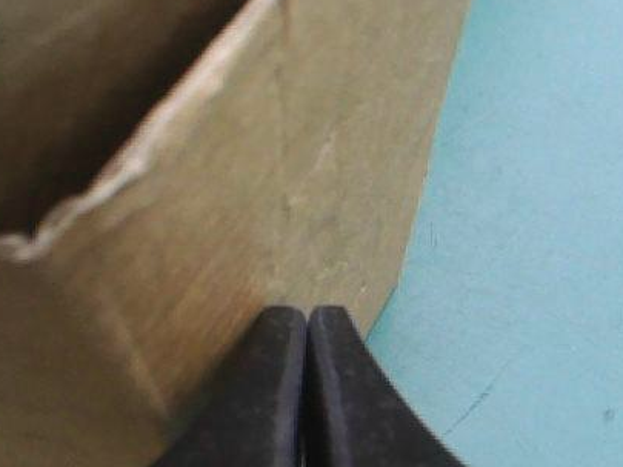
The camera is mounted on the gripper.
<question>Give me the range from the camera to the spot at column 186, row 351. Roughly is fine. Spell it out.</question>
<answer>Ten centimetres</answer>
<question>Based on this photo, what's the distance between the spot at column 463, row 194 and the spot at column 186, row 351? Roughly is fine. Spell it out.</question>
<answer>Twenty centimetres</answer>
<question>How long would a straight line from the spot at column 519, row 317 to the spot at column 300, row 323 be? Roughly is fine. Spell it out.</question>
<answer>Sixteen centimetres</answer>
